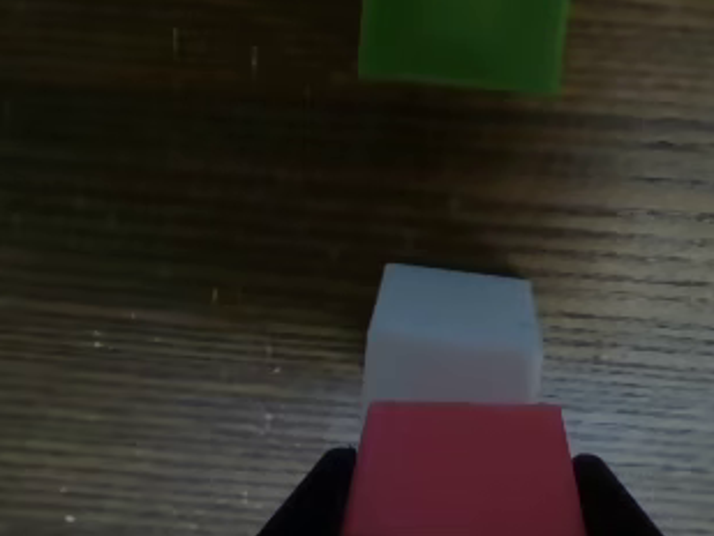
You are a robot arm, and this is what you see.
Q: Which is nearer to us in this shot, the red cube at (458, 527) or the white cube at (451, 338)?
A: the red cube
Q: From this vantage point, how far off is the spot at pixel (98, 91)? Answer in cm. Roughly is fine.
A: 13 cm
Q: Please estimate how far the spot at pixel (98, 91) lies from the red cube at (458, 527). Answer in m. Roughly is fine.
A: 0.09 m
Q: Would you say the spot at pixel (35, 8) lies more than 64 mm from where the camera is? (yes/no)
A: yes
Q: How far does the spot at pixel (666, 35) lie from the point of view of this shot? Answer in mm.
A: 113 mm
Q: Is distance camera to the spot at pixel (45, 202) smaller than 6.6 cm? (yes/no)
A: no
